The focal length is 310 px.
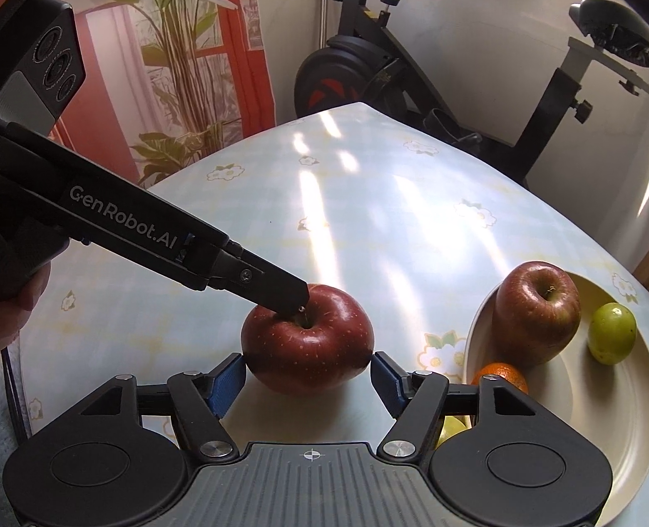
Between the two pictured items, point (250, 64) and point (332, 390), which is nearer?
point (332, 390)

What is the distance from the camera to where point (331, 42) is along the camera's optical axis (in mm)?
786

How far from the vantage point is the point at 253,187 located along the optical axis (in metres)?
0.330

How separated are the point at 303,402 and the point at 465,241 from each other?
199 mm

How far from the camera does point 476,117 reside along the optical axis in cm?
89.1

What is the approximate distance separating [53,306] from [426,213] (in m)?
0.399

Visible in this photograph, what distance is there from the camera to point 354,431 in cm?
16.3

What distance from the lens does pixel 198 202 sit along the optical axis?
319 millimetres

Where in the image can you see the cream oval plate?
(605, 430)

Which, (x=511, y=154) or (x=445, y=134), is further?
(x=511, y=154)

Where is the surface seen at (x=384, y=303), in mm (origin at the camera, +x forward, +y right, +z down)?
(224, 44, 29)

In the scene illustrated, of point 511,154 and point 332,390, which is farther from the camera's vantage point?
point 511,154

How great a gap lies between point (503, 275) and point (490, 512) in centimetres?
24.1

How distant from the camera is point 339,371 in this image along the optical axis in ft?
0.407

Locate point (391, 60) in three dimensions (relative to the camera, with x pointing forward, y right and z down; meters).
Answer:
(0.709, 0.189, -0.561)

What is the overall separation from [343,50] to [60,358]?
979mm

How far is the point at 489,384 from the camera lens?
0.263 feet

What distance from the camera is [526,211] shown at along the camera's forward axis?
0.304 meters

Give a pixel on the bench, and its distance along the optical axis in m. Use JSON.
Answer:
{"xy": [405, 227], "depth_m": 0.280}
